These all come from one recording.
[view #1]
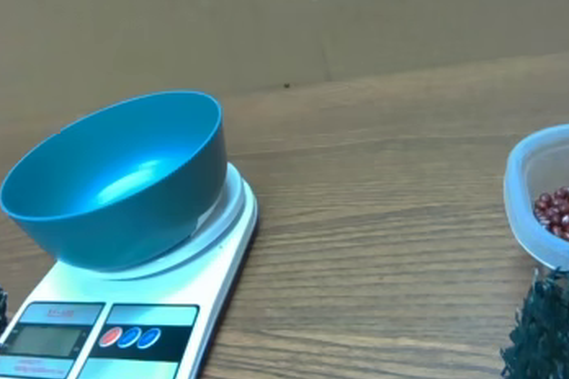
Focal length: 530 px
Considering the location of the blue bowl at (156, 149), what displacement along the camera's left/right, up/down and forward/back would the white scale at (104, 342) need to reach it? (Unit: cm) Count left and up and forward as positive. -0.6, 11.2, 13.3
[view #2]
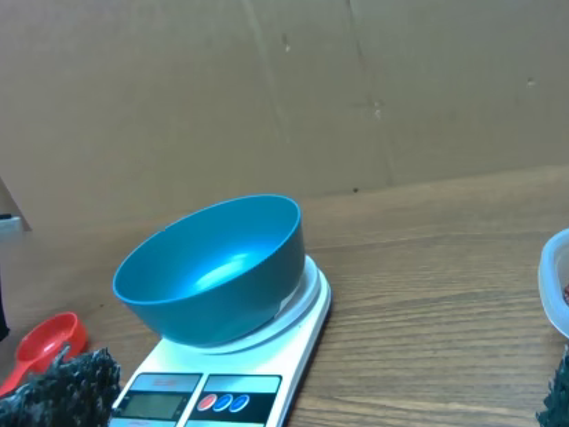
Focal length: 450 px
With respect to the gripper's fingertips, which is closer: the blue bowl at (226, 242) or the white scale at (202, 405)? white scale
